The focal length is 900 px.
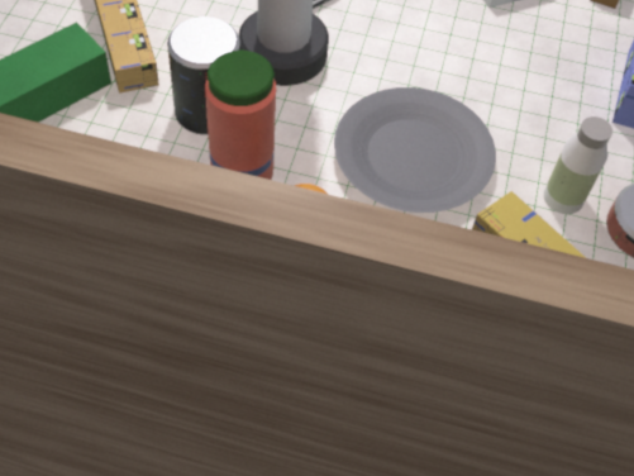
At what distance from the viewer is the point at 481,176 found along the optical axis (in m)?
0.954

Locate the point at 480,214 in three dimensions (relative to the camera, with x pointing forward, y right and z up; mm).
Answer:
(742, 134, 19)

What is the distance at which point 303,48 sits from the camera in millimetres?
1015

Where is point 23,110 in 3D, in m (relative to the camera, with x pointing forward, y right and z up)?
(0.949, -0.314, 0.136)

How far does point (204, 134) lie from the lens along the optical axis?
0.976 meters

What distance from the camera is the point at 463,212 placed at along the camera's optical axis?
944 mm

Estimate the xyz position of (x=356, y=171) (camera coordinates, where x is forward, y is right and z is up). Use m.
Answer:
(0.949, 0.041, 0.070)

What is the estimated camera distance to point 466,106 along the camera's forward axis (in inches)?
39.58

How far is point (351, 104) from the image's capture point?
1.019 m

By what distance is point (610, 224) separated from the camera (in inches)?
36.56

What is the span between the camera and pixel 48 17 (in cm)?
107.0

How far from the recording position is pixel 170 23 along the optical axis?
3.528 ft
